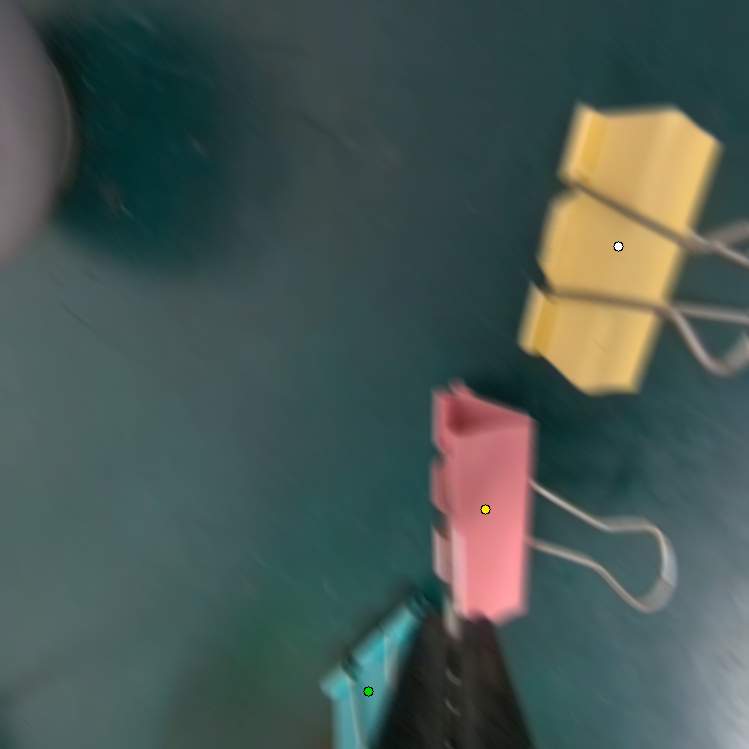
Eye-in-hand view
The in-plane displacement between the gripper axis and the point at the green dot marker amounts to 2cm to the left and 7cm down.
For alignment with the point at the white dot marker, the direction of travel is right.
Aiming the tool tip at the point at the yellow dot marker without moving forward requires 1cm to the right and 0cm up.
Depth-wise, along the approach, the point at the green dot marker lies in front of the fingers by 3cm.
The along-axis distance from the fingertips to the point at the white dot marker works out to 4cm.
